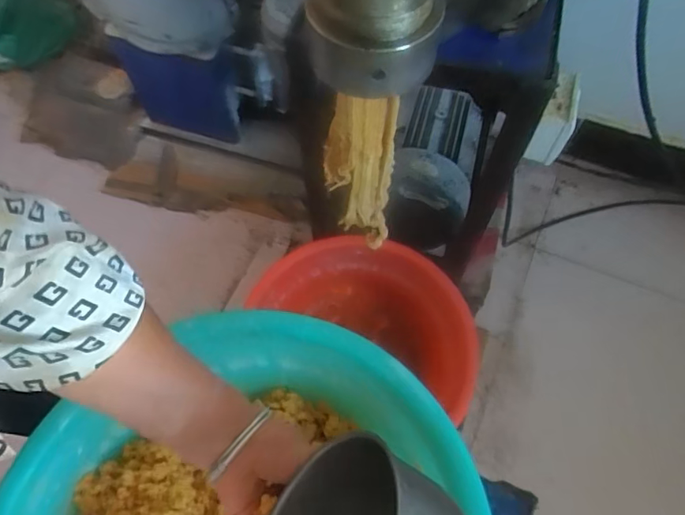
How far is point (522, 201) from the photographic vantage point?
1.352 m

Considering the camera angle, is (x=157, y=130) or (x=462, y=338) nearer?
(x=462, y=338)

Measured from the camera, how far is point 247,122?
138.9cm

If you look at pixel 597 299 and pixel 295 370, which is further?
pixel 597 299

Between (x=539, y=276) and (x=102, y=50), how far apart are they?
142.6 cm

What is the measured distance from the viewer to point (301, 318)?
50.9 cm

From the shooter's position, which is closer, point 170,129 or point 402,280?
point 402,280

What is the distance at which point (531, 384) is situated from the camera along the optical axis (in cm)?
116.0

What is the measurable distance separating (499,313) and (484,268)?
0.371ft

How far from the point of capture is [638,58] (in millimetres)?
1111

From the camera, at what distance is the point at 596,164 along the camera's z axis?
1.329 m

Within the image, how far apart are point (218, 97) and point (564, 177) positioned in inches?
36.34

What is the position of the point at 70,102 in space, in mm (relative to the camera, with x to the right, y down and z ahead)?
(-806, -460, 1508)

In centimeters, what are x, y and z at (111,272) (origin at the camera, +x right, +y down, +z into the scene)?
(-15.5, 1.0, 34.2)

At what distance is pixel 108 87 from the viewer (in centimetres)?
149.5

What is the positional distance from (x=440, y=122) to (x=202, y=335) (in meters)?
0.732

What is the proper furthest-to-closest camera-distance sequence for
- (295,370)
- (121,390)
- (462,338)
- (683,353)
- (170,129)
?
(170,129) → (683,353) → (462,338) → (295,370) → (121,390)

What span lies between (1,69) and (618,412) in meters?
1.880

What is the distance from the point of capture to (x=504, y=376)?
1131 mm

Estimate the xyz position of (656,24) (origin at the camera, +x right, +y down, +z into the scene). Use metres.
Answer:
(0.636, -0.473, 1.032)

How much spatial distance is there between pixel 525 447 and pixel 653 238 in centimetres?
62.3

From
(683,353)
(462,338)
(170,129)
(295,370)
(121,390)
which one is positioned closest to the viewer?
(121,390)

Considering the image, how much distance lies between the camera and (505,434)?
3.574 ft
